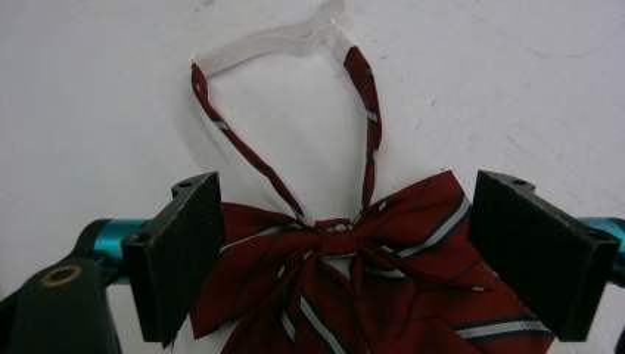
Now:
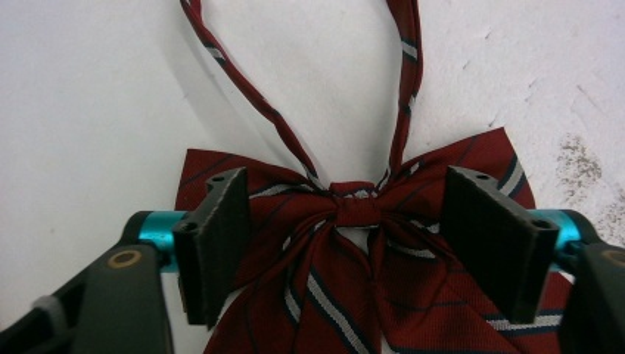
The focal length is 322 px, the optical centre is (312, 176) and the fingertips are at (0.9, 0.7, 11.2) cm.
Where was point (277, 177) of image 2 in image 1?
[271, 220]
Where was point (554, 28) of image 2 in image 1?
[483, 95]
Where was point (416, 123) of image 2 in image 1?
[382, 171]
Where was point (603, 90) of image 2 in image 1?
[526, 138]
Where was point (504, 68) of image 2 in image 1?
[448, 126]
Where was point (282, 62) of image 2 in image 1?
[272, 129]
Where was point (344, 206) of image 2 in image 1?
[327, 238]
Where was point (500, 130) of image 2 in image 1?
[448, 172]
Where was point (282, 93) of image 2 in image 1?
[273, 153]
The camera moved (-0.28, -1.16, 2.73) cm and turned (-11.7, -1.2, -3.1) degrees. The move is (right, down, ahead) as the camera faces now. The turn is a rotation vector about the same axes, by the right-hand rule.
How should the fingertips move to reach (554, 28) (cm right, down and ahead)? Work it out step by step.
Match in image 1: (483, 95)
Lens distortion: small
Without the rotation = (483, 95) rotated by (11.7, 1.2, 3.1) degrees = (511, 30)
Disparity in x = 511 - 554 = -43 px
Pixels from centre = 511 - 312 = 199 px
Depth = (focal length · move right - pixels from centre · move ahead) / disparity = (322 · (-0.28) - 199 · 2.73) / (-43) = (-90.16 - 543.27) / (-43) = -633.43 / (-43) = 14.7 cm
Right of the camera ≈ 11.2 cm
Down from the camera ≈ -6.8 cm
From the fingertips = (right, down, depth) - fingertips = (11.2, -6.8, 14.7) - (0.9, 0.7, 11.2) = (10.3, -7.5, 3.5) cm
Between the fingers? no
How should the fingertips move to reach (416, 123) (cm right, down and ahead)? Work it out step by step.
Match in image 1: (382, 171)
Lens distortion: small
Without the rotation = (382, 171) rotated by (11.7, 1.2, 3.1) degrees = (393, 108)
Disparity in x = 393 - 416 = -23 px
Pixels from centre = 393 - 312 = 81 px
Depth = (focal length · move right - pixels from centre · move ahead) / disparity = (322 · (-0.28) - 81 · 2.73) / (-23) = (-90.16 - 221.13) / (-23) = -311.29 / (-23) = 13.5 cm
Right of the camera = (x - centre x) · depth / focal length = (416 - 312) · 13.5 / 322 = 4.4 cm
Down from the camera = (y - centre y) · depth / focal length = (123 - 176) · 13.5 / 322 = -2.2 cm
From the fingertips = (right, down, depth) - fingertips = (4.4, -2.2, 13.5) - (0.9, 0.7, 11.2) = (3.5, -2.9, 2.3) cm
Between the fingers? no
